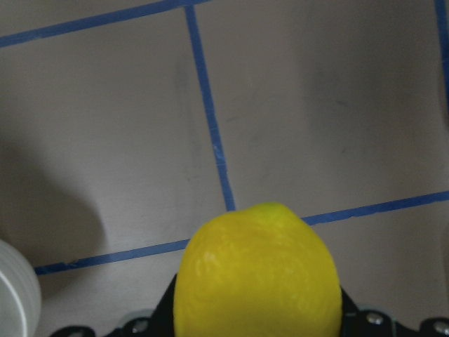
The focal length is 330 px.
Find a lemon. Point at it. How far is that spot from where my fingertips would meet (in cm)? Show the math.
Where the fingertips would meet: pixel (249, 286), depth ≈ 16.0 cm
Lemon: pixel (257, 276), depth ≈ 13.7 cm
Forward = object depth - fingertip depth = 13.7 - 16.0 = -2.3 cm
Right of the fingertips ≈ 0.2 cm
Down from the fingertips ≈ -1.2 cm
Distance = √(forward² + right² + down²) = √((-2.3)² + 0.2² + (-1.2)²) = 2.6 cm
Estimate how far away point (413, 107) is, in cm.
32.8
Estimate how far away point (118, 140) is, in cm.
33.7
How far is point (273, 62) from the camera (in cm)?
32.4
